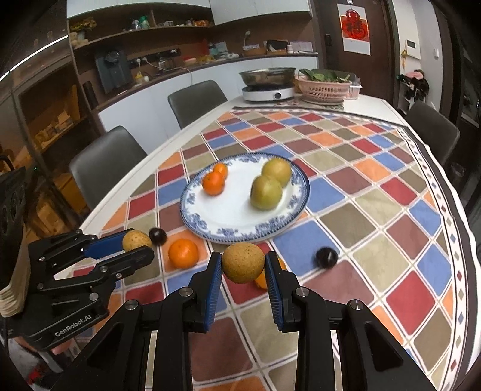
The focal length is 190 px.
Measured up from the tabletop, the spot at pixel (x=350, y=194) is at 0.0 cm.
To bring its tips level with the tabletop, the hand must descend 8.9 cm.
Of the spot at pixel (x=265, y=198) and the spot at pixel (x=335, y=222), the spot at pixel (x=265, y=198) is higher.
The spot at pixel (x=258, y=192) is 3.9 cm above the tabletop.
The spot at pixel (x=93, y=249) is 11.5 cm above the tabletop.
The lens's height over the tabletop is 20.5 cm.
